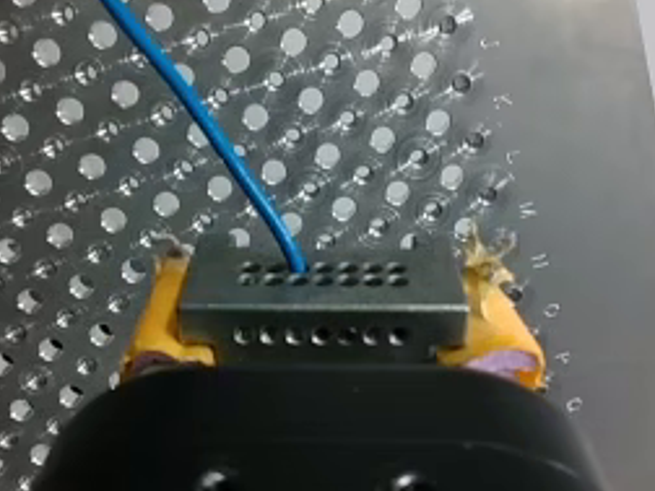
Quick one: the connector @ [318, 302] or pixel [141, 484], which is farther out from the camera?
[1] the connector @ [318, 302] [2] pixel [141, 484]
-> [1]
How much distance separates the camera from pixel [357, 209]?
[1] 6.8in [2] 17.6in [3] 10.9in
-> [3]
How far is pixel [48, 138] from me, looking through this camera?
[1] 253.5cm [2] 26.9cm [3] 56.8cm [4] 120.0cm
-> [2]
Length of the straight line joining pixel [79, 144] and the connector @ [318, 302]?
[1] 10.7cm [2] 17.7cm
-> [2]
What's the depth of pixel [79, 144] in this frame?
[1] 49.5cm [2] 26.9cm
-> [2]
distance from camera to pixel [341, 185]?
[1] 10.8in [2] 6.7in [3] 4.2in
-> [1]
